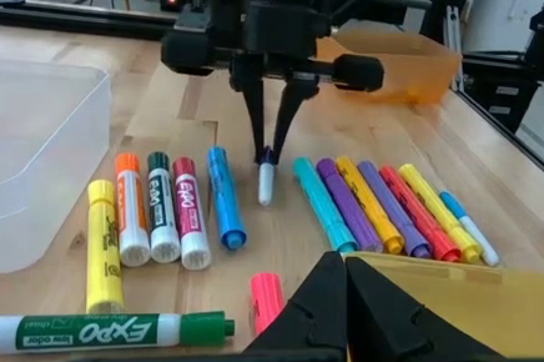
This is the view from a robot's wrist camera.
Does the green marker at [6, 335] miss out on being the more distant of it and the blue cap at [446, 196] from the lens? Yes
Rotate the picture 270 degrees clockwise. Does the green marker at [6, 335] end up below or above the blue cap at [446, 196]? Below
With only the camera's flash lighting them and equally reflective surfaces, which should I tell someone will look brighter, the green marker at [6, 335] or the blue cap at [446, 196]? The green marker
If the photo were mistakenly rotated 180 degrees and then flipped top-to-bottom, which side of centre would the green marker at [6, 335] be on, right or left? Right
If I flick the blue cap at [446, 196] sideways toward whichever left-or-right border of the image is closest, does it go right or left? Right
